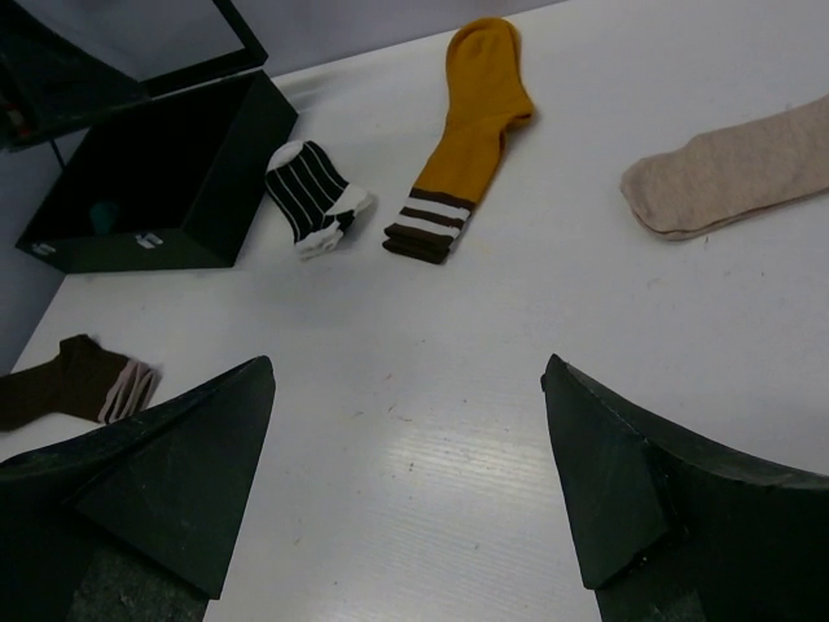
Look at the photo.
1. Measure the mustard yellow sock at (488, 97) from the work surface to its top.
1.7 centimetres
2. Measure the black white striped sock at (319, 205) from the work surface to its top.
2.4 centimetres
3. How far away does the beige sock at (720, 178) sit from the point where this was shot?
37.0 centimetres
